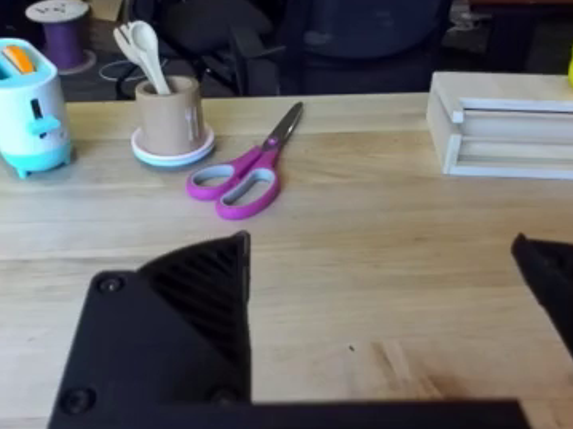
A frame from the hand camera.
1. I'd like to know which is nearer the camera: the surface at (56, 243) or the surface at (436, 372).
the surface at (436, 372)
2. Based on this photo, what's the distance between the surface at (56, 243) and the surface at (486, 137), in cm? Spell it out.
thirty-seven centimetres
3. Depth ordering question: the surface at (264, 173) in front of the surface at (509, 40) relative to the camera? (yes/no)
yes
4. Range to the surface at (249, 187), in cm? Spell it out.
forty-seven centimetres
